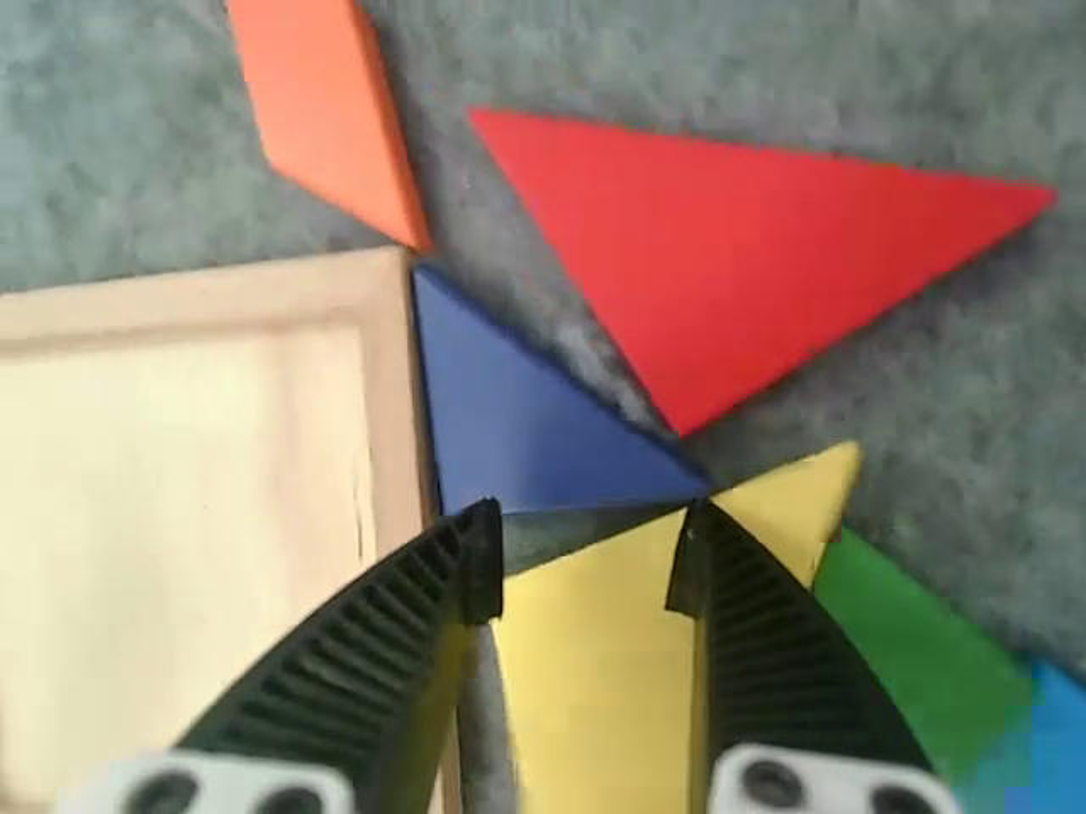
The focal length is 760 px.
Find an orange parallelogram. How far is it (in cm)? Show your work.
Position in the image: (331, 111)
Edge pixels: (261, 143), (392, 106)
Apparent span = sqrt((392 - 261)^2 + (143 - 106)^2) = 136 px
True span: about 2.6 cm
Distance = focal length * true span / apparent span = 760 * 2.6 / 136 = 14.5 cm
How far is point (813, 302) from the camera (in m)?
0.119
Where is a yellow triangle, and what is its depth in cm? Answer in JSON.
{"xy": [594, 696], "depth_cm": 13.0}
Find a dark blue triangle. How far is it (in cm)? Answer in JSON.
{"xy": [511, 426], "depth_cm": 13.4}
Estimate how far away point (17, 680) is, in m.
0.164
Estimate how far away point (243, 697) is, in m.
0.083
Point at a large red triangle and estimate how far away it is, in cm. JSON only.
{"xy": [730, 238], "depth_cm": 12.2}
